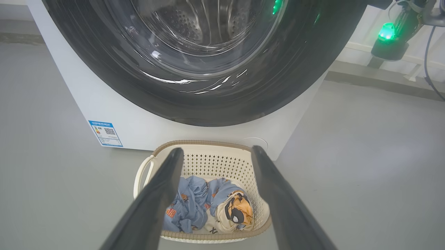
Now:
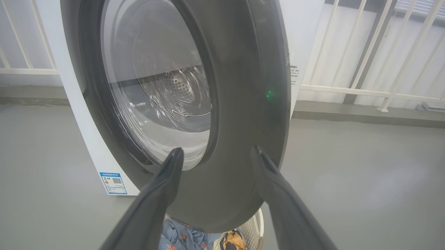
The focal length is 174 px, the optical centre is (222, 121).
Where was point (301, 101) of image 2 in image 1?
hidden
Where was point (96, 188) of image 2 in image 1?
[89, 137]
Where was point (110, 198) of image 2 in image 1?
[104, 150]
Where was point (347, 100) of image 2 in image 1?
[373, 63]
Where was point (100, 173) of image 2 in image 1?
[90, 122]
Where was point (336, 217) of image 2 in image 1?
[349, 187]
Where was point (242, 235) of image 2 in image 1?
[250, 202]
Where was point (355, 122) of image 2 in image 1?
[377, 88]
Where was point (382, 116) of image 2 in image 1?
[409, 85]
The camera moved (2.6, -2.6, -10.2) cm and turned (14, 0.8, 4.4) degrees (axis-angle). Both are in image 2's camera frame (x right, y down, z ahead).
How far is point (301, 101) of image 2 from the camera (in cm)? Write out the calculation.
In image 1: hidden, so can't triangulate
Depth ≈ 142.9 cm
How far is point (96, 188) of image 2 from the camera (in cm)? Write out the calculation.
In image 1: (89, 137)
Lens distortion: small
Without the rotation = (89, 137) rotated by (-14, -0.8, -4.4) degrees = (80, 194)
Parallax in x = 80 − 96 = -16 px
Pixels from centre = 80 − 222 = -142 px
Depth = (focal length × move right − pixels from centre × move ahead) / parallax = (174 × 2.6 − (-142) × (-10.2)) / (-16) = (452.4 − 1448.4) / (-16) = -996 / (-16) = 62.2 cm
